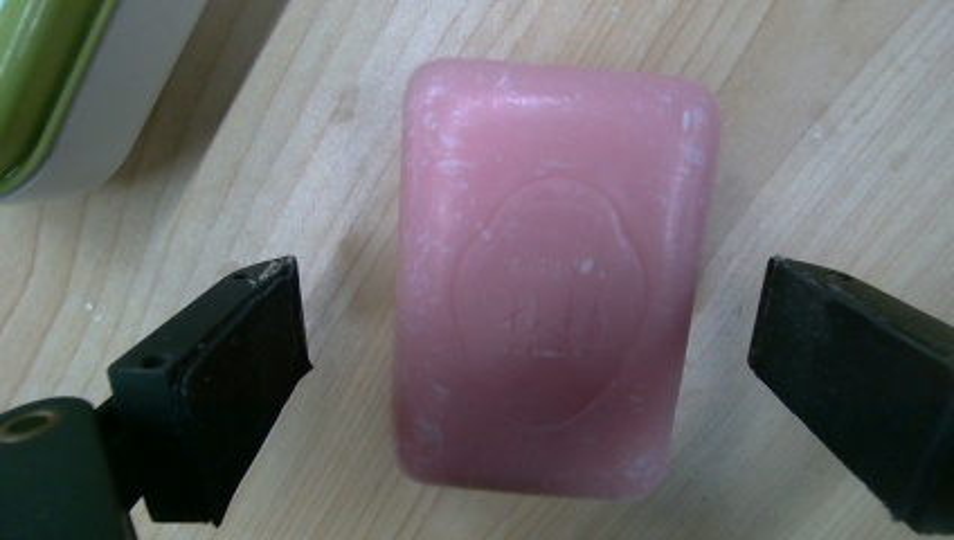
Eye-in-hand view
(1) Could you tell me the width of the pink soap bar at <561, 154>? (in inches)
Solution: Around 1.6 inches.
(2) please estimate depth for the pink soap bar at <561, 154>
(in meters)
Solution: Around 0.062 meters.
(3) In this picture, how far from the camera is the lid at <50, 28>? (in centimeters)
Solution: Around 6.8 centimeters.
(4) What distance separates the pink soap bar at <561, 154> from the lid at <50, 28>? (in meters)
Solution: Around 0.073 meters.
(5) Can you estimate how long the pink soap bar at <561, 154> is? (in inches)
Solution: Around 2.6 inches.
